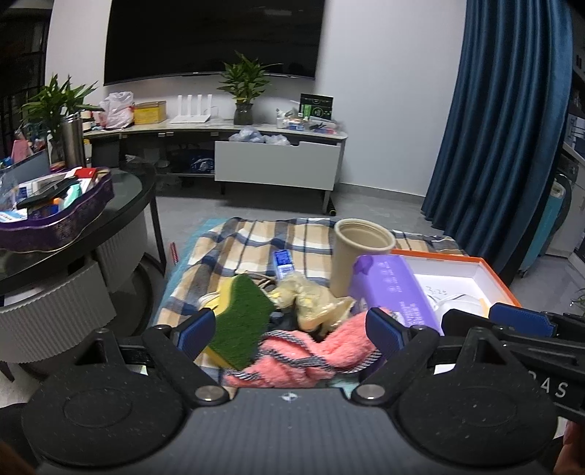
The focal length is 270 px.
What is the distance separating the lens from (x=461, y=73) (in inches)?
46.26

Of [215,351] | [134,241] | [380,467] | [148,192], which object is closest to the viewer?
[380,467]

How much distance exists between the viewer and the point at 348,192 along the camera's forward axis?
1886 mm

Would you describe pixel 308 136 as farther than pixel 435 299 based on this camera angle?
Yes

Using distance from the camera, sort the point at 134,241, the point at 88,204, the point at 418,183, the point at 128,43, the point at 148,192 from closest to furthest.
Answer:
1. the point at 88,204
2. the point at 148,192
3. the point at 134,241
4. the point at 128,43
5. the point at 418,183

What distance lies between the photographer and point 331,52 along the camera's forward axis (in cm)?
134.1

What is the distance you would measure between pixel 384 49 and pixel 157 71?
1434 millimetres

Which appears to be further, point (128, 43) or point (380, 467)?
point (128, 43)

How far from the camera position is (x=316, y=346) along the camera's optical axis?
0.25 metres

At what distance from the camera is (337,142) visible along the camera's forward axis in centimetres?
133.1

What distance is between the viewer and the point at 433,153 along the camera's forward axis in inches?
65.98

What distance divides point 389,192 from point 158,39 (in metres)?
1.92

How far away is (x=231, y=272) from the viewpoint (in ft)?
1.45

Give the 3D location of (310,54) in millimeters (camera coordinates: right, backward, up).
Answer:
(113, -1307, 1141)

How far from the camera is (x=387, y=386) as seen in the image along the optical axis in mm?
63

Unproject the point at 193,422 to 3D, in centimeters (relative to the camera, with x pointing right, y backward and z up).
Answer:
(-2.1, -4.8, -3.8)

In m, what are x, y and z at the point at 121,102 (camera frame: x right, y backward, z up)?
(-1.013, -1.222, 0.878)

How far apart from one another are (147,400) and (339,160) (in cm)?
138.0

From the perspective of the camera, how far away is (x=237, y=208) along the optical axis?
4.955 feet

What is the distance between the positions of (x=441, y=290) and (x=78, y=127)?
3.159 feet

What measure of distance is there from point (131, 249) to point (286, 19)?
4.929 feet

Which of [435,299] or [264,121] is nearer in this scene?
[435,299]

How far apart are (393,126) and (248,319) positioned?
173.8cm
